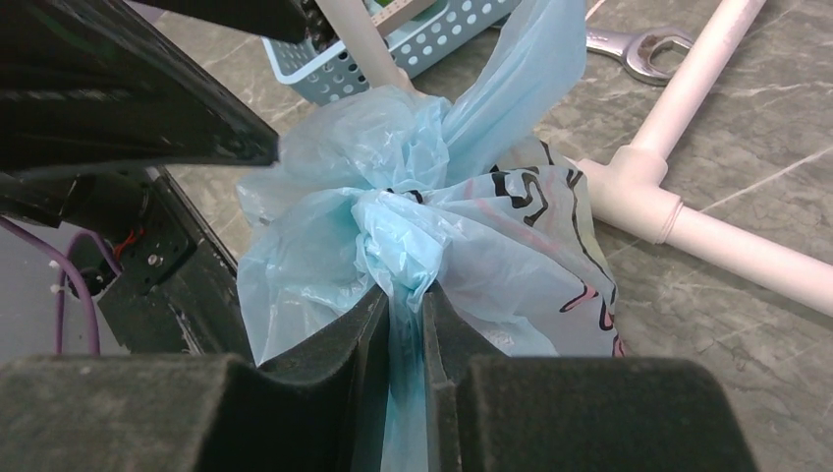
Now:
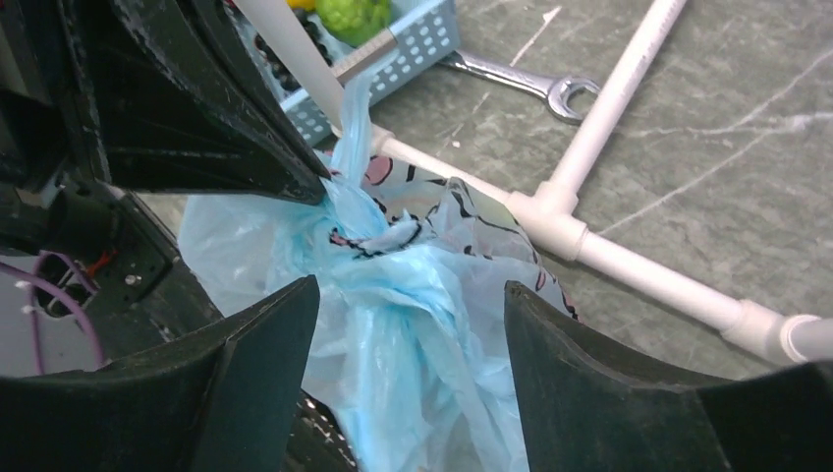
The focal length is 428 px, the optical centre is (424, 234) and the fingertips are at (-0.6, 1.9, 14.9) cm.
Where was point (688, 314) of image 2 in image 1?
[832, 316]
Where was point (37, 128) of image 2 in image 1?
out of view
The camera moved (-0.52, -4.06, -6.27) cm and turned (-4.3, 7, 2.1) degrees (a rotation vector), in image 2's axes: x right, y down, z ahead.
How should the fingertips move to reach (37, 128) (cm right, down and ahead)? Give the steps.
Same point in image 1: out of view, so can't triangulate
Depth ≈ 13.5 cm
Right of the camera ≈ -12.4 cm
Down from the camera ≈ -3.4 cm
Offset = (right, down, depth) − fingertips = (-12.4, -3.4, 13.5) − (-0.6, 1.9, 14.9) = (-11.8, -5.3, -1.4) cm
Between the fingers? no
